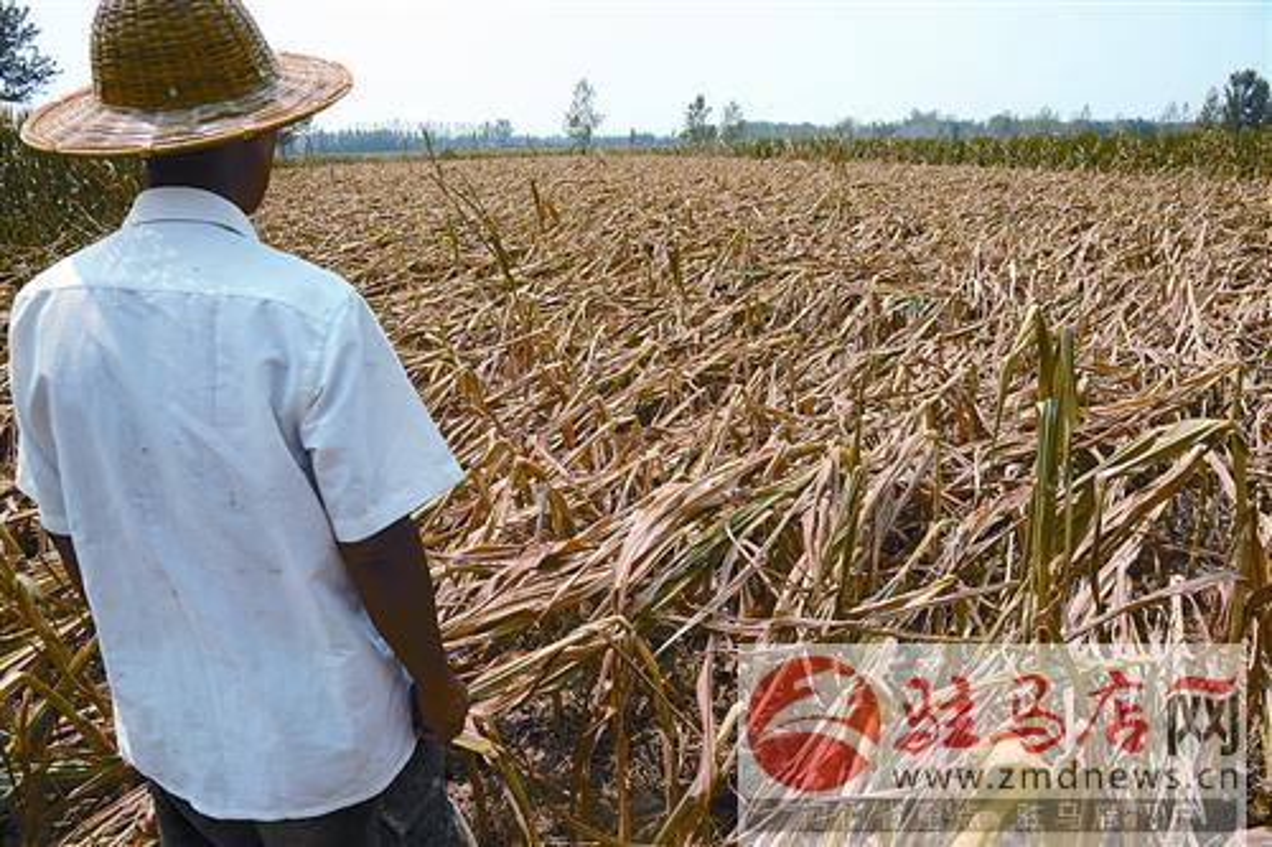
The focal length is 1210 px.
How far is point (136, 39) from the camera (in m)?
1.347
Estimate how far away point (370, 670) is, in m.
1.431
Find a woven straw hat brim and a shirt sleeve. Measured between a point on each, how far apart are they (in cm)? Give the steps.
Woven straw hat brim: pixel (186, 125), depth ≈ 134.6 cm
Shirt sleeve: pixel (370, 431), depth ≈ 130.8 cm
Offset in the image plane ≈ 40.0 cm
Depth offset = 134.6 − 130.8 = 3.8 cm
Straight-line distance = √(offset in the image plane² + depth offset²) = √(40.0² + 3.8²) = 40.2 cm
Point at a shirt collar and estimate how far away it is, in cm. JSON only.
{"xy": [189, 209], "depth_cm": 134.3}
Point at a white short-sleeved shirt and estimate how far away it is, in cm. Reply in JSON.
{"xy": [225, 499], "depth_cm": 131.2}
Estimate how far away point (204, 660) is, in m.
1.400
